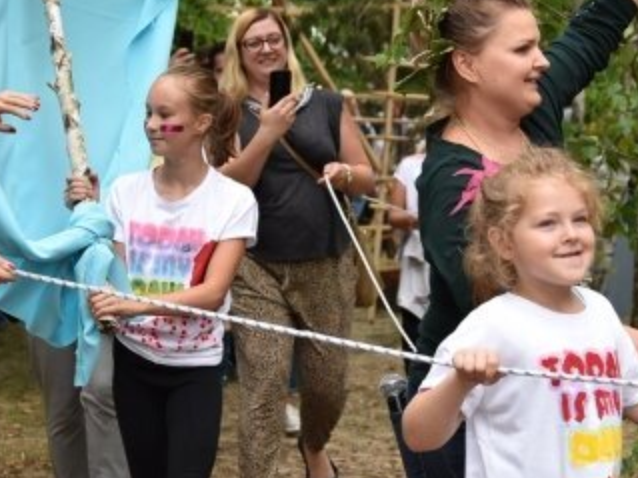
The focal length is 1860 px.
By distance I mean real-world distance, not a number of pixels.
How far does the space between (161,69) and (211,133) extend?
93 centimetres

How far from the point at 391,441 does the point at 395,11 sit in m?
6.22

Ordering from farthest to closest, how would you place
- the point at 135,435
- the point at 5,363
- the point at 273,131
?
the point at 5,363 → the point at 273,131 → the point at 135,435

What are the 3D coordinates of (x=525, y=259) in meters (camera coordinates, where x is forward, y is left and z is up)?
(3.82, -0.42, -0.04)

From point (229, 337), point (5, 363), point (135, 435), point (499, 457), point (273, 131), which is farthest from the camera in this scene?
point (5, 363)

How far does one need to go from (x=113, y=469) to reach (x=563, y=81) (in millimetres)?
3623

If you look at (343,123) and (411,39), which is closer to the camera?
(411,39)

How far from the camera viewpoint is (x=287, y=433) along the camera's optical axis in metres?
10.4

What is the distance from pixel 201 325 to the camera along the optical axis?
18.2 ft

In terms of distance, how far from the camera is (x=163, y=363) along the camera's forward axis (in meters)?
5.52

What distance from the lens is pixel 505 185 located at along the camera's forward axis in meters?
3.87

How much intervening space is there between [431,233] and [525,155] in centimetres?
34

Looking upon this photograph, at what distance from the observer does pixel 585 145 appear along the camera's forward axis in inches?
246

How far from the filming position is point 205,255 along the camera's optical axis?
570 centimetres

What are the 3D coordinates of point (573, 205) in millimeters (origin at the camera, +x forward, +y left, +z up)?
(3805, -521, 70)

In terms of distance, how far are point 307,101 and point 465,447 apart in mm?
3848

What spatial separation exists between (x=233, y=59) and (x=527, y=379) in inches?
160

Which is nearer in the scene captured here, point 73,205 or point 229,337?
point 73,205

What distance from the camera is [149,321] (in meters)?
5.50

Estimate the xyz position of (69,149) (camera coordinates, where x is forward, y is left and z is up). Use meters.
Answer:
(5.99, 0.80, 0.29)

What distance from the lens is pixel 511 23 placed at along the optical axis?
429cm

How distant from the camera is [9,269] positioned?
14.2ft

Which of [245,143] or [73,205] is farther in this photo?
[245,143]
